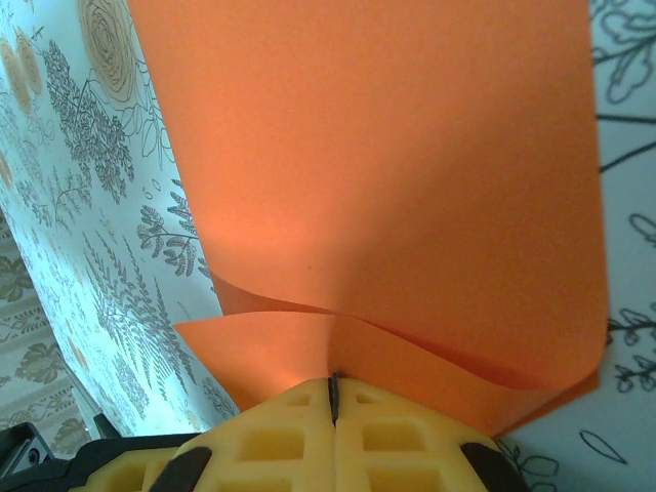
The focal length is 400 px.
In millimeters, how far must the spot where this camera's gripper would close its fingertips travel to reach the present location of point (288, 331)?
19

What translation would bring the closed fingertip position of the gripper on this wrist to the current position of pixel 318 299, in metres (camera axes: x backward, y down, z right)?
(0.005, -0.024, -0.004)

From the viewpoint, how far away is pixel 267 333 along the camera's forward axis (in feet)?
0.35

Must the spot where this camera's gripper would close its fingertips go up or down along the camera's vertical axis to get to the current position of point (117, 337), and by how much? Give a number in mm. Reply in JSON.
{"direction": "down", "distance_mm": 24}

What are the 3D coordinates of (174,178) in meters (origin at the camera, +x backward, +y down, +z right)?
(-0.119, -0.020, -0.047)

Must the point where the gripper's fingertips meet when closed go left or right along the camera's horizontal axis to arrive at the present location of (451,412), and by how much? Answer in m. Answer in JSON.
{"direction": "right", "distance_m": 0.020}

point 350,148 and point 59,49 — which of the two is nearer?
point 350,148

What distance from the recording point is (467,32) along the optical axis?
1.91 inches

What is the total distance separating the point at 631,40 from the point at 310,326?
0.07 meters

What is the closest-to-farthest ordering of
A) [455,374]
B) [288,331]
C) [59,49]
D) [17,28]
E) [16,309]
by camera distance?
[455,374] < [288,331] < [59,49] < [17,28] < [16,309]

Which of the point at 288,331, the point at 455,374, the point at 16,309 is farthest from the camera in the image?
the point at 16,309

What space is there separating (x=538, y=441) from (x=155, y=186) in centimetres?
12.4

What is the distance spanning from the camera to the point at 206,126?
9.7cm

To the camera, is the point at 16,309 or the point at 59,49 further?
the point at 16,309

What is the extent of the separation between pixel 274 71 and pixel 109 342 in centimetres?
27.6

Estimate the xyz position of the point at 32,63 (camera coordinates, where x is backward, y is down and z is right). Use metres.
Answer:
(-0.186, -0.086, -0.140)

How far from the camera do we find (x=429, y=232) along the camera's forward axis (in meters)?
0.06

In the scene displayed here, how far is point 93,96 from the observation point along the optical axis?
0.14 m

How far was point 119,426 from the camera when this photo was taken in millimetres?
399

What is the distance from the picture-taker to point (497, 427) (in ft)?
0.21

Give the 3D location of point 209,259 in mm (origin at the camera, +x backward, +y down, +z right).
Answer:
(-120, 4, -36)

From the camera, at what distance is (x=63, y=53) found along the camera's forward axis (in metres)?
0.15

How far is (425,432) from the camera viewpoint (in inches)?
2.65

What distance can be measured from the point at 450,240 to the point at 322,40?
0.04m

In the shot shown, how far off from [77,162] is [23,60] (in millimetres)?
62

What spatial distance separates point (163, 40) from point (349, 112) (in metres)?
0.06

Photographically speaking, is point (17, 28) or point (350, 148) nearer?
point (350, 148)
